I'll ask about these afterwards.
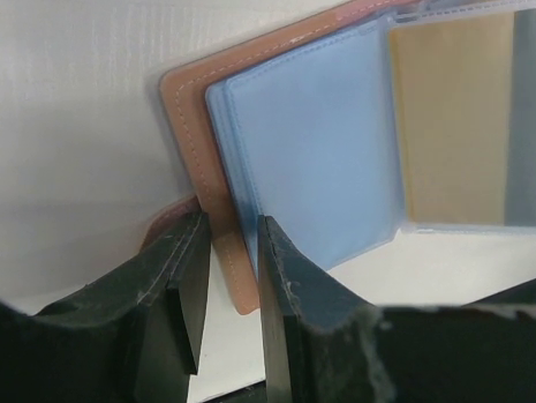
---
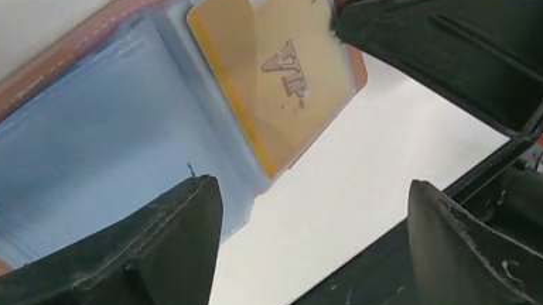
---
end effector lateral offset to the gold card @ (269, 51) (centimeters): 1.7 to the left
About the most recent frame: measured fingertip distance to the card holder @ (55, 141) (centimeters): 7.1
